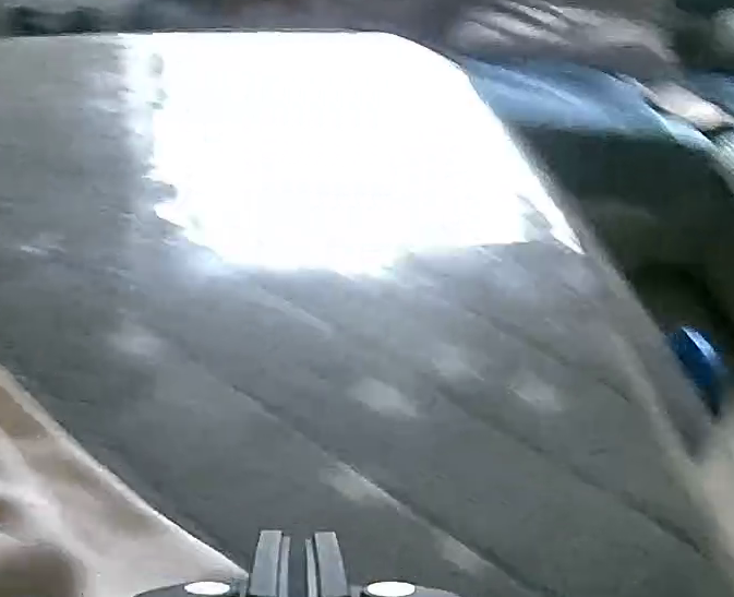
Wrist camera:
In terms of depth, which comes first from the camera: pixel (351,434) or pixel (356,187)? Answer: pixel (351,434)
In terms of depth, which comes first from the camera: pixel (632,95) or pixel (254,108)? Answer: pixel (254,108)
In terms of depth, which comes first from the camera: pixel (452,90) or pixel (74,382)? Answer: pixel (74,382)
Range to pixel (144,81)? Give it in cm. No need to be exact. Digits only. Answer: 55
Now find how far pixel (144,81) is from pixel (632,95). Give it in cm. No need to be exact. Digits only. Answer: 130
